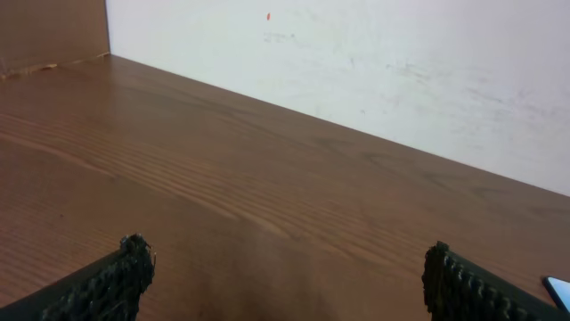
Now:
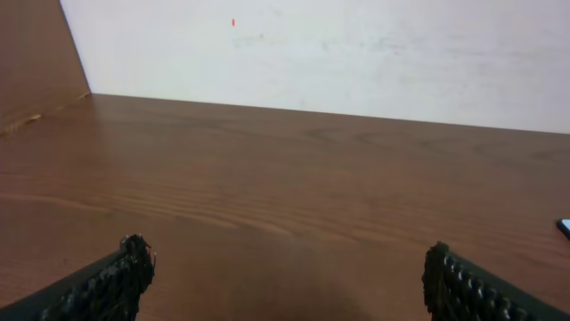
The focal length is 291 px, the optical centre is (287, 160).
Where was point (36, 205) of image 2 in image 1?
[39, 154]
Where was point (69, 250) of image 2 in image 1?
[67, 206]
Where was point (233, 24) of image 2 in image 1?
[268, 18]
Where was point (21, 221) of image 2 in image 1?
[22, 167]
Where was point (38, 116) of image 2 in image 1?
[54, 65]
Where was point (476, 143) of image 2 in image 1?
[477, 185]
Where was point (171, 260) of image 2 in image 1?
[167, 238]
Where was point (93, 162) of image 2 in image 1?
[103, 124]
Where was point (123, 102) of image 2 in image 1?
[140, 70]
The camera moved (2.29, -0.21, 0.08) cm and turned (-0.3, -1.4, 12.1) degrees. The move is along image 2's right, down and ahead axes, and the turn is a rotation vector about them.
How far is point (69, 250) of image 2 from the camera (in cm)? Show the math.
Match in image 1: (67, 206)
Lens distortion: small
Without the rotation = (67, 206) rotated by (0.3, 1.4, -12.1) degrees = (92, 247)
Disparity in x = 92 - 69 = 23 px
Pixels from centre = 92 - 287 = -195 px
Depth = (focal length · move right - pixels from centre · move ahead) / disparity = (291 · 2.29 - (-195) · 0.08) / 23 = (666.39 - (-15.6)) / 23 = 681.99 / 23 = 29.7 cm
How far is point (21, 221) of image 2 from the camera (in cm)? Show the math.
Match in image 1: (22, 167)
Lens distortion: small
Without the rotation = (22, 167) rotated by (0.3, 1.4, -12.1) degrees = (42, 219)
Disparity in x = 42 - 21 = 21 px
Pixels from centre = 42 - 287 = -245 px
Depth = (focal length · move right - pixels from centre · move ahead) / disparity = (291 · 2.29 - (-245) · 0.08) / 21 = (666.39 - (-19.6)) / 21 = 685.99 / 21 = 32.7 cm
